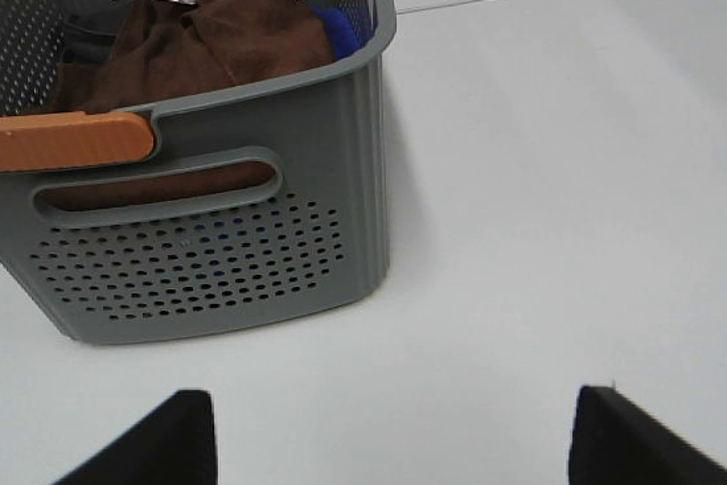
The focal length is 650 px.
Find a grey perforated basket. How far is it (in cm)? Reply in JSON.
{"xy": [224, 258], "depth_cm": 37.5}
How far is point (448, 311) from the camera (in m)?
0.445
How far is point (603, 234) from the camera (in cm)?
48.4
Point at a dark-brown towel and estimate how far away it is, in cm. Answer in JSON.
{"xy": [196, 49], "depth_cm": 45.3}
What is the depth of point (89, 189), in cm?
32.2
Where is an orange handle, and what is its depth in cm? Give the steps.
Position in the image: (58, 140)
Edge pixels: (60, 112), (63, 167)
Size in pixels = √((63 − 60)² + (167 − 112)²) = 55 px
True size ≈ 2.4 cm
Depth = focal length × true size / size in pixels = 650 × 2.4 / 55 = 28.4 cm
